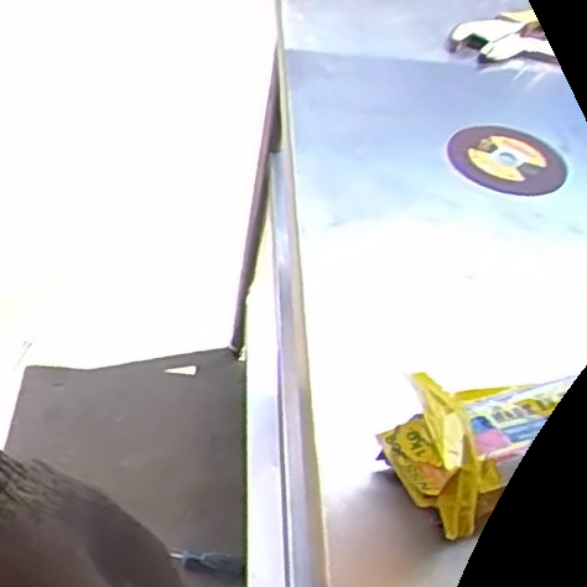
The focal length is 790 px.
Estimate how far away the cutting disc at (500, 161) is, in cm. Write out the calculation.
Endpoints: (447, 144), (567, 177)
True span: about 11.3 cm
Span in the image = sqrt((567 - 447)^2 + (177 - 144)^2) = 124 px
Distance = focal length * true span / span in the image = 790 * 11.3 / 124 = 72.0 cm
